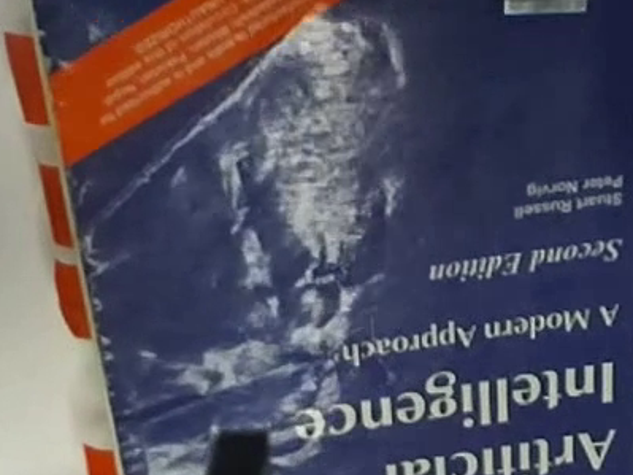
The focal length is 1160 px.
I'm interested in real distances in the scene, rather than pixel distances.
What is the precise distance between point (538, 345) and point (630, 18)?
0.107m

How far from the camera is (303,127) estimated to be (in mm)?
343

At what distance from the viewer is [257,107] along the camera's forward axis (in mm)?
339

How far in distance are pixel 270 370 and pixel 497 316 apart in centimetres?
7.5

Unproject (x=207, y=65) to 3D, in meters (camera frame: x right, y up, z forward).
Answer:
(-0.030, 0.047, 0.332)

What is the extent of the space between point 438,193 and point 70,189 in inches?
4.30

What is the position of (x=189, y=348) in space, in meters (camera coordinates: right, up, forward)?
(-0.039, -0.035, 0.360)

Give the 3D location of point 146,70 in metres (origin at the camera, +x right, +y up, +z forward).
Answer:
(-0.047, 0.046, 0.330)

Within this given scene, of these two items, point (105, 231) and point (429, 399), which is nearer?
point (105, 231)

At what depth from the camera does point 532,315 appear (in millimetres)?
376

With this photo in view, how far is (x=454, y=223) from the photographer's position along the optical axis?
0.361m

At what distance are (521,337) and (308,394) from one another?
2.84 inches

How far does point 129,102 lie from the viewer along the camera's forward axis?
13.07 inches

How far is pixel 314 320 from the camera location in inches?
14.32

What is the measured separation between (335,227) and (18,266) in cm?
11.0

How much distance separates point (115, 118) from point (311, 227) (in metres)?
0.066

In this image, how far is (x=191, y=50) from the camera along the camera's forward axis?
0.330m

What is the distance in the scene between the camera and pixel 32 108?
0.347 metres

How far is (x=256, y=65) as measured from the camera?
335mm

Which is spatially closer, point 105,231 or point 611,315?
point 105,231
